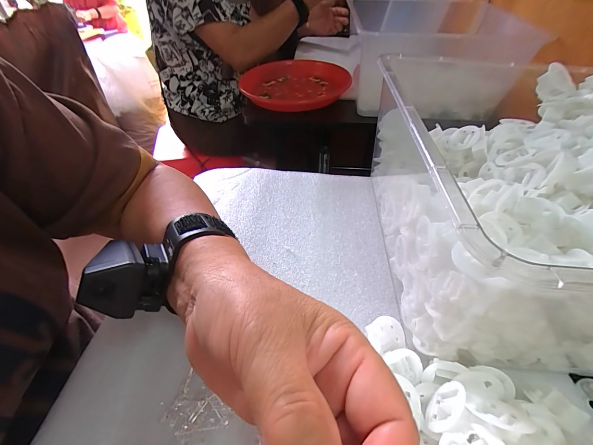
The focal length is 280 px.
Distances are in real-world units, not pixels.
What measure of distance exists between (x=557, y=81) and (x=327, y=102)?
13.72 inches

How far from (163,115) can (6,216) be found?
1.488 m

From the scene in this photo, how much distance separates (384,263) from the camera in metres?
0.288

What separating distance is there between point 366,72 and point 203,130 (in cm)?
51.5

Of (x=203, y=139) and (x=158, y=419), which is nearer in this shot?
(x=158, y=419)

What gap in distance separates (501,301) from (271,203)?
0.839 ft

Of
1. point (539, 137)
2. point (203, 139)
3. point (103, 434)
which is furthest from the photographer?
point (203, 139)

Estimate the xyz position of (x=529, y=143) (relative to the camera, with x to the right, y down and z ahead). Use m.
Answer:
(0.230, -0.078, 0.280)

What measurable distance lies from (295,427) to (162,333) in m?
0.185

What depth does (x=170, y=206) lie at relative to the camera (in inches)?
9.21

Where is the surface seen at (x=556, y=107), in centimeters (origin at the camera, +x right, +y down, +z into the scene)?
(27.7, -12.2, 30.2)

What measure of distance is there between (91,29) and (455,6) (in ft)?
8.090

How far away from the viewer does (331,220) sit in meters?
0.332

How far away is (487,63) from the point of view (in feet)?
1.516

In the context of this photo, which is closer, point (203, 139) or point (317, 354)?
point (317, 354)

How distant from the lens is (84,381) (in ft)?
0.689

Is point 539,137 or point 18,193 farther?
point 539,137

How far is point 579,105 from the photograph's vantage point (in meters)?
0.284

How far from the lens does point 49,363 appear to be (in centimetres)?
21.8

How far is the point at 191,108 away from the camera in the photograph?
0.816 meters

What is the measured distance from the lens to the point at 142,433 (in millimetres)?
187

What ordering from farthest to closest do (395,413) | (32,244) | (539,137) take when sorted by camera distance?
1. (539,137)
2. (32,244)
3. (395,413)

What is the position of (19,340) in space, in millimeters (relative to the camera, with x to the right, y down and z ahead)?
(-177, 76, 181)
